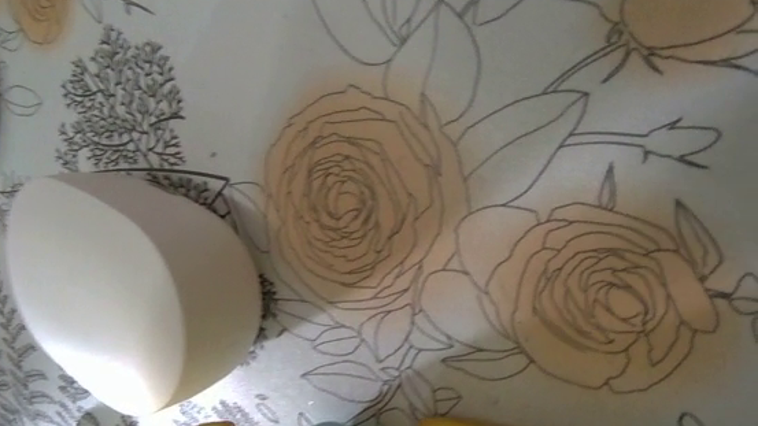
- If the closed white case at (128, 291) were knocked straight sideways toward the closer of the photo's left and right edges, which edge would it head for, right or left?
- left
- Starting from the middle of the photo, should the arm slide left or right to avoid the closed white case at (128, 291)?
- right
